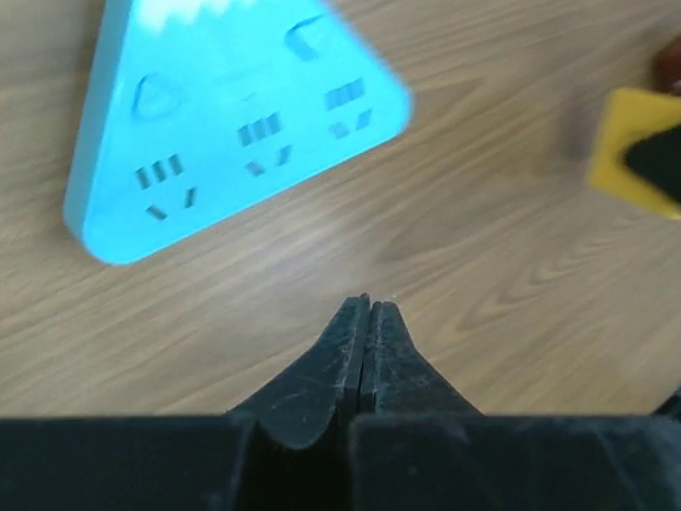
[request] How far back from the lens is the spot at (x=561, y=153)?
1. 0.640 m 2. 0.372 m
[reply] 2. 0.372 m
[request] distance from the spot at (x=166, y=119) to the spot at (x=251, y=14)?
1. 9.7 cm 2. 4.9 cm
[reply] 2. 4.9 cm
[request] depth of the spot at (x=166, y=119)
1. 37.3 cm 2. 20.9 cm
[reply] 2. 20.9 cm
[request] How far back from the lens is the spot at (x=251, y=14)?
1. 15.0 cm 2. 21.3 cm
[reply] 2. 21.3 cm
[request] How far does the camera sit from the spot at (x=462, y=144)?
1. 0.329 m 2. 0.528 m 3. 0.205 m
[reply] 1. 0.329 m
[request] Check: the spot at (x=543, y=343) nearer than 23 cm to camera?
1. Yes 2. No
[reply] 2. No
